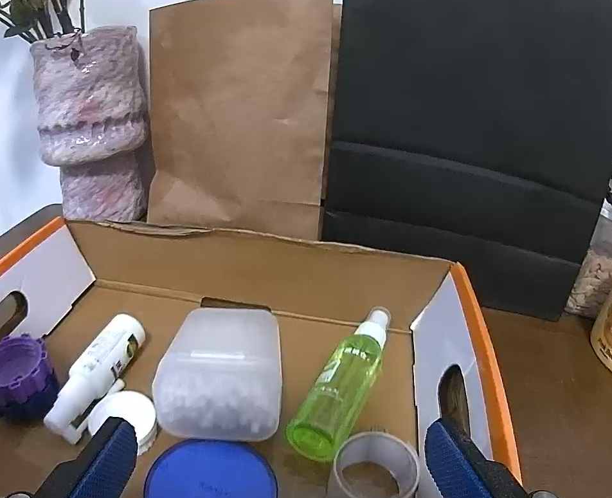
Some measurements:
nearer of the translucent container at pixel x=220, y=378 and the open cardboard box at pixel x=440, y=334 ... translucent container
the tape roll at pixel x=374, y=484 or the white bottle at pixel x=101, y=362 in front ... tape roll
the blue lid at pixel x=210, y=497 depth from viewpoint (m) ... 0.153
the green spray bottle at pixel x=342, y=385 depth (m) ... 0.210
front-most of the point at x=173, y=480, the purple ridged lid at pixel x=17, y=370 ... point at x=173, y=480
estimated depth of the point at x=163, y=267 (m) ... 0.308
